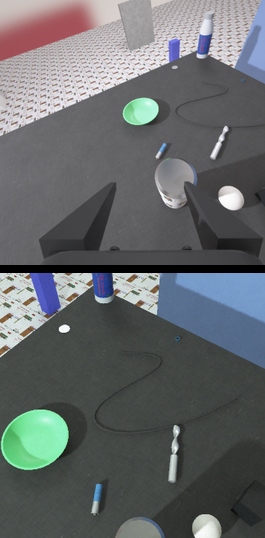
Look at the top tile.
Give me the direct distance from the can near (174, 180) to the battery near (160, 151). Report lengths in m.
I'd say 0.161 m.
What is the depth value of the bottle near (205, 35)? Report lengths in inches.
Approximately 17.6 in.
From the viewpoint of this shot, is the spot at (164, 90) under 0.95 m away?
Yep.
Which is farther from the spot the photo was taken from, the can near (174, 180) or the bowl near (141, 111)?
The farther one is the bowl.
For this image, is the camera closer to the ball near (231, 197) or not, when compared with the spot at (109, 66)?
Yep.
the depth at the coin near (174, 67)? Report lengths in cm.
Roughly 51.4 cm.
